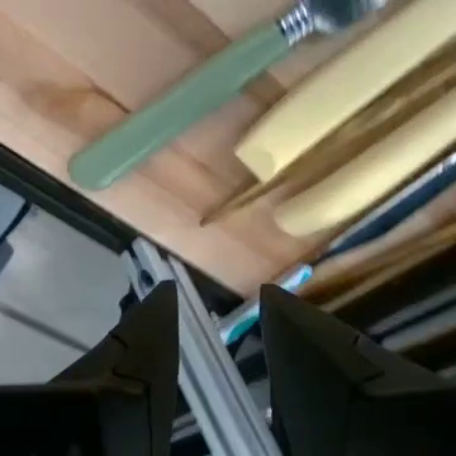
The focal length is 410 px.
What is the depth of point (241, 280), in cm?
21.0
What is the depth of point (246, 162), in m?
0.15
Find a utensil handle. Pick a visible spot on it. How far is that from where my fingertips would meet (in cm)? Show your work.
Where the fingertips would meet: at (230, 297), depth ≈ 10.9 cm
Utensil handle: at (214, 82), depth ≈ 13.9 cm
Forward = object depth - fingertip depth = 13.9 - 10.9 = 3.0 cm
Right of the fingertips ≈ -0.2 cm
Down from the fingertips ≈ -6.8 cm
Total distance = √(forward² + right² + down²) = √(3.0² + (-0.2)² + (-6.8)²) = 7.4 cm
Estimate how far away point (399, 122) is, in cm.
14.1
